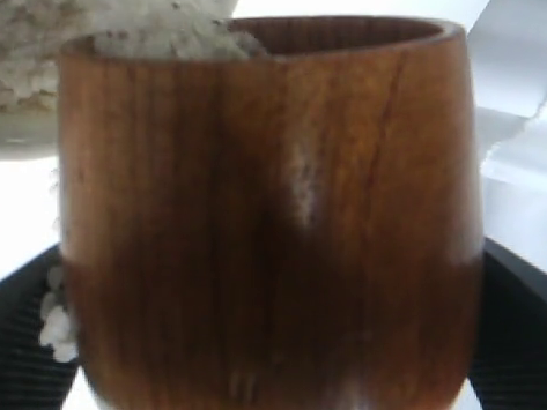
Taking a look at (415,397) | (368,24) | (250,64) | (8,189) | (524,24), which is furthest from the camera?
(524,24)

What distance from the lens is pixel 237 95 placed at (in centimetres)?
6.4

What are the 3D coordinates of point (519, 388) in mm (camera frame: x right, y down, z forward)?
(40, 29, 96)

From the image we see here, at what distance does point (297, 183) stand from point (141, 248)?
0.073 feet

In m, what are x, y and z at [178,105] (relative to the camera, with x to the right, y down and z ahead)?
(-0.011, -0.012, 0.066)

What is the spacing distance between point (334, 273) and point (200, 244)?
0.017 meters

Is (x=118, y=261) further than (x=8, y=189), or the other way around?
(x=8, y=189)

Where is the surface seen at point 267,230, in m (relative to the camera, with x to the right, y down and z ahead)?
(-0.001, 0.003, 0.070)

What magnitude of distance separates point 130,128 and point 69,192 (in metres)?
0.019

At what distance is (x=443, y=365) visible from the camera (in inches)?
3.53

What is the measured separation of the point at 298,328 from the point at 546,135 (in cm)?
68.9

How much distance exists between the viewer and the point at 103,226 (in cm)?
7.7

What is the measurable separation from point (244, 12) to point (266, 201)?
18.5 centimetres

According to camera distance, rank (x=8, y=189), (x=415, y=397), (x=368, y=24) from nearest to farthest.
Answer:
(x=415, y=397), (x=368, y=24), (x=8, y=189)

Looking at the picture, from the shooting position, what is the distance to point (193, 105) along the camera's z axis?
6.5 cm

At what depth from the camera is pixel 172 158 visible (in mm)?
68

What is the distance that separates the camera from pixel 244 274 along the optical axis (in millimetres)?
72

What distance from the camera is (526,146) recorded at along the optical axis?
685 millimetres

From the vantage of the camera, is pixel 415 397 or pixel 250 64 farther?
pixel 415 397

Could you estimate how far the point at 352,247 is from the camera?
0.240 feet

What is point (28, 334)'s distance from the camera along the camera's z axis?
0.093m

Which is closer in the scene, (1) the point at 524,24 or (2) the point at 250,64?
(2) the point at 250,64

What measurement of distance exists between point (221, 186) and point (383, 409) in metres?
0.041
